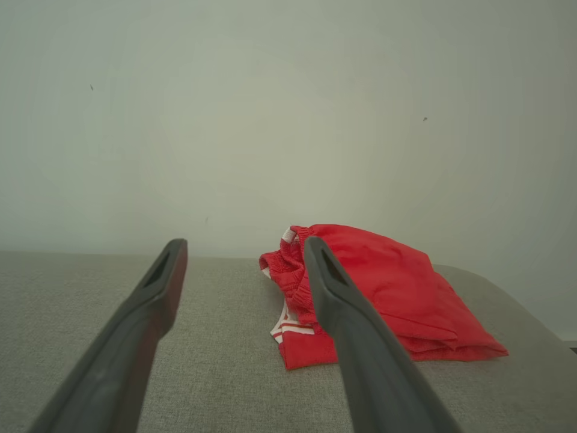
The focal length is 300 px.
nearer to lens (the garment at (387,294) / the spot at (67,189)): the garment at (387,294)
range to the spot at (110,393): 5.1 centimeters
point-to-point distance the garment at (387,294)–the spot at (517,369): 13.5 centimeters
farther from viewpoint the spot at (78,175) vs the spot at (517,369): the spot at (78,175)
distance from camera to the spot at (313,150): 49.4 centimeters
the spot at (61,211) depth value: 50.2 centimeters
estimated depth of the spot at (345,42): 44.8 centimeters
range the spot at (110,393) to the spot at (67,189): 57.8 centimeters
